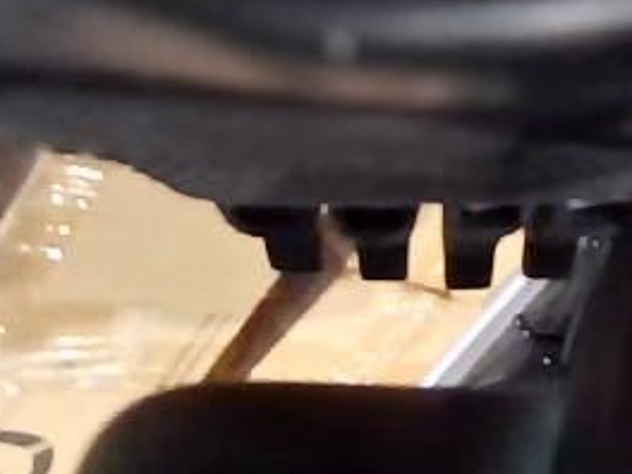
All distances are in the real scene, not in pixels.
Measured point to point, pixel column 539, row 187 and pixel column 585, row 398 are 0.9 inches apart.
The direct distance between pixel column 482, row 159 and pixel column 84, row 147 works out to 1.5 inches.
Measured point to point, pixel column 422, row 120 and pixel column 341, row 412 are 2.1 inches apart.
